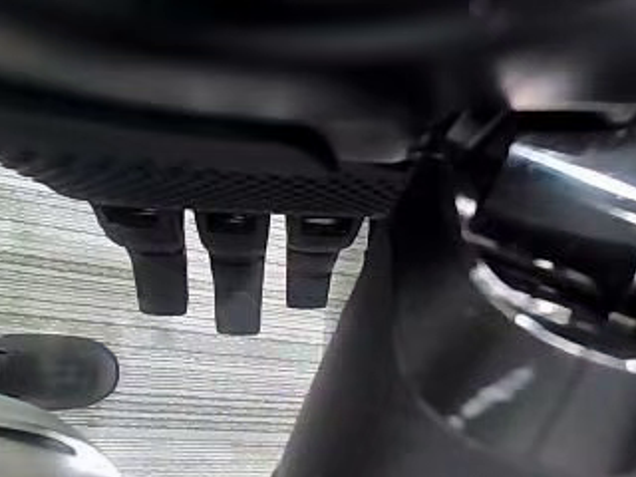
Is it the case that the surface at <470, 410> lies farther from the camera than the surface at <171, 364>? (yes/no)
Answer: No
Is it the case that the surface at <235, 458> lies farther from the camera than the surface at <167, 114>? (yes/no)
Answer: Yes
Along the viewing direction, how far away is the surface at <289, 169>?
Answer: In this image, the depth of the surface at <289, 169> is roughly 73 millimeters.
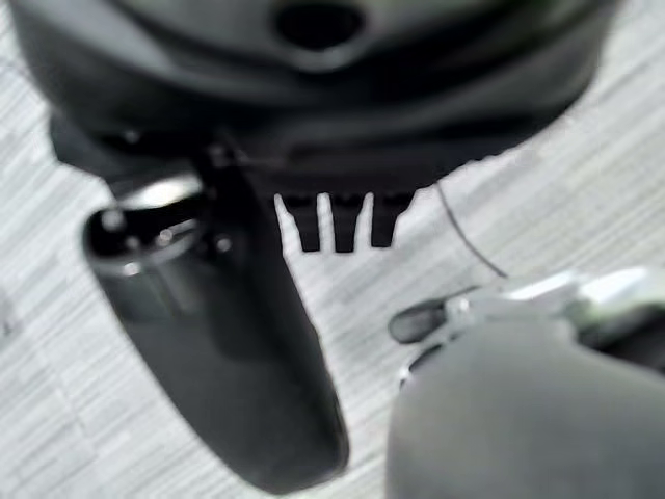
Is it the case that the surface at <55, 383> lies farther from the camera than the surface at <143, 135>? (yes/no)
Answer: Yes
Is it the case that the surface at <49, 404> lies farther from the camera than the surface at <46, 50>? (yes/no)
Answer: Yes
Along the viewing direction, how far away is the surface at <53, 172>?
Answer: In this image, the depth of the surface at <53, 172> is roughly 802 millimeters.
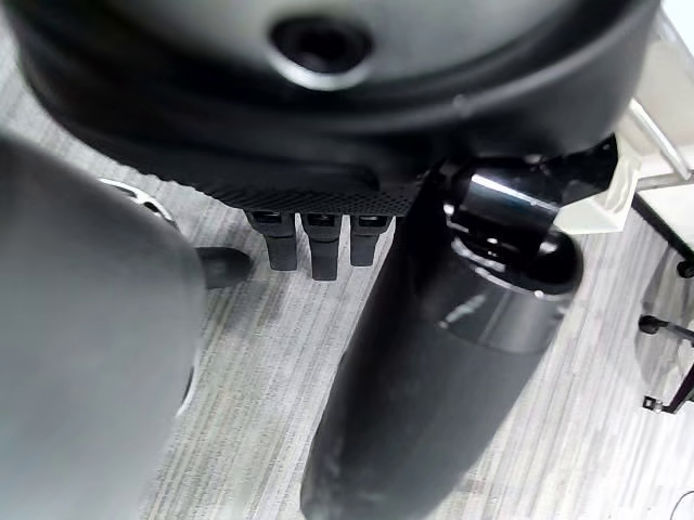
Is it the case that the surface at <465, 488> lies farther from the camera than the surface at <569, 371>? (yes/no)
Answer: No
Is it the case that the surface at <596, 298> lies farther from the camera than the surface at <292, 308>? (yes/no)
Answer: Yes
Along the viewing direction, how far away is the surface at <645, 363>?
Answer: In this image, the depth of the surface at <645, 363> is roughly 1172 millimeters.
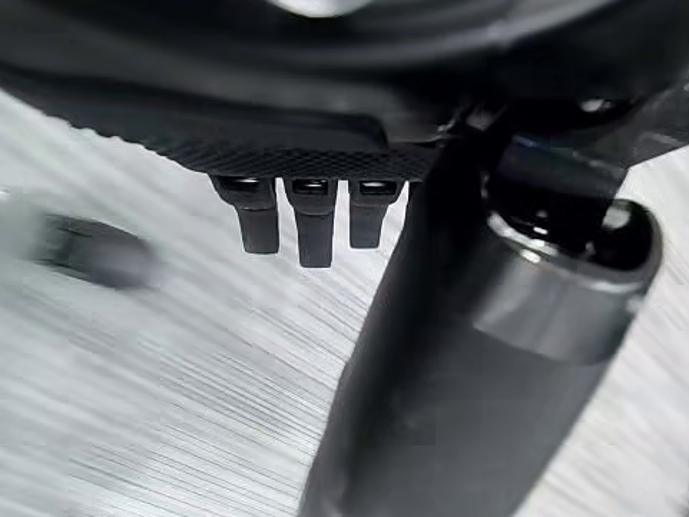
Is it the case that the surface at <199, 126> lies farther from the camera than the surface at <166, 268>? (yes/no)
Answer: No
Is it the case that the surface at <45, 461> lies farther from the camera than the surface at <493, 463>? (yes/no)
Answer: Yes
Along the viewing direction, how far away is the surface at <662, 7>?
Answer: In this image, the depth of the surface at <662, 7> is roughly 42 millimeters.
